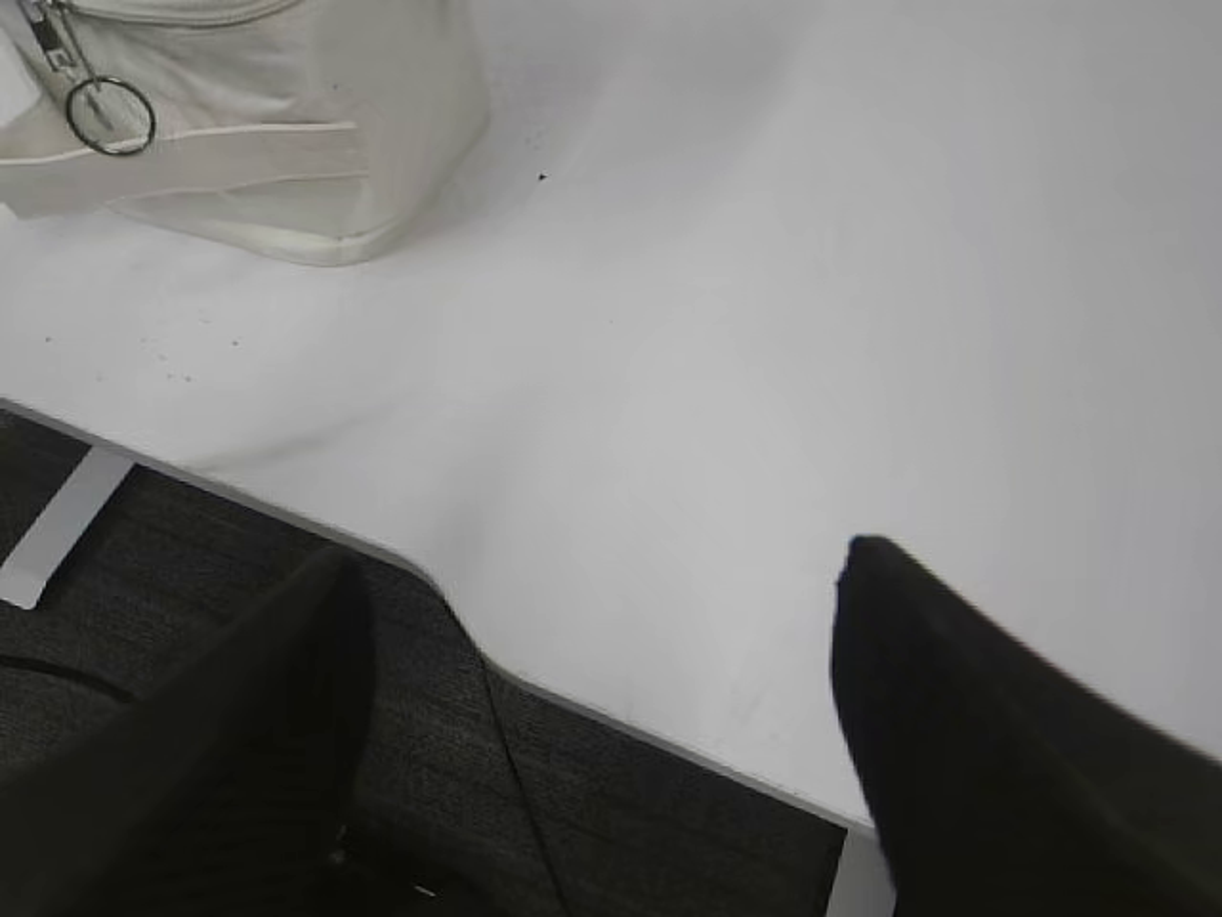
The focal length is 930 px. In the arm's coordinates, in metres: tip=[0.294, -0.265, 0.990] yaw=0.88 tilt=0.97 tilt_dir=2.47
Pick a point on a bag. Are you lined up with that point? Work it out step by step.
Bag: pixel (289, 134)
Where the gripper would land if it went straight down: (612, 838)
Error right in the image ~ -0.113 m
Error up in the image ~ 0.227 m
Image right, in the arm's axes = (cos(yaw), sin(yaw)) = (cos(0.88), sin(0.88)) = (0.637, 0.771)
Image up, in the arm's axes = (-sin(yaw), cos(yaw)) = (-0.771, 0.637)
Move = error right * image right + error up * image up = -0.113 * (0.637, 0.771) + 0.227 * (-0.771, 0.637) = (-0.247, 0.057) m
Goal = tip + move = (0.294, -0.265) + (-0.247, 0.057) = (0.047, -0.208) m
Length of the move = sqrt((-0.247)**2 + 0.057**2) = 0.253 m
Lined up (within 0.02 m)? 0.253 >= 0.02, so no
